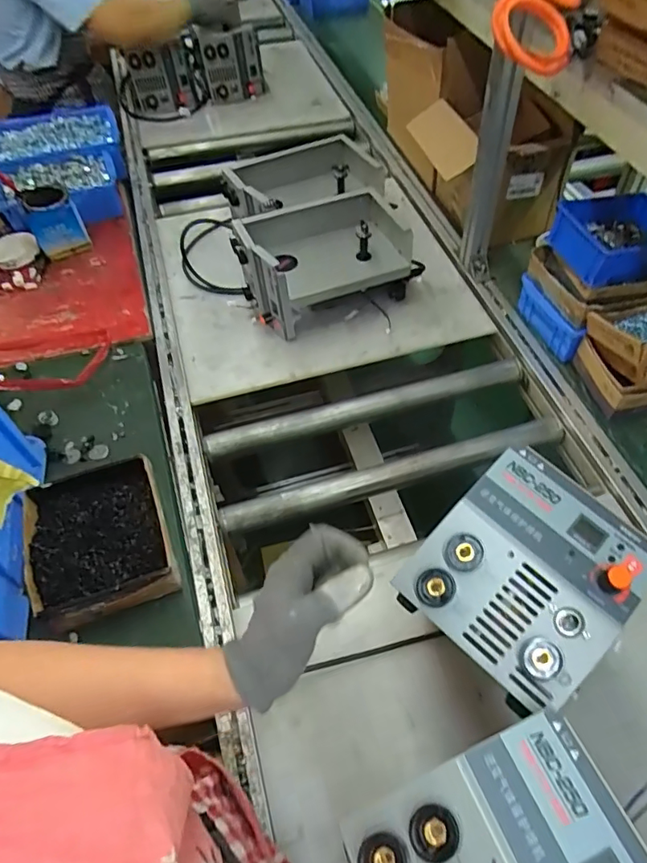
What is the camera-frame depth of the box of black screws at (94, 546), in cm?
69.8
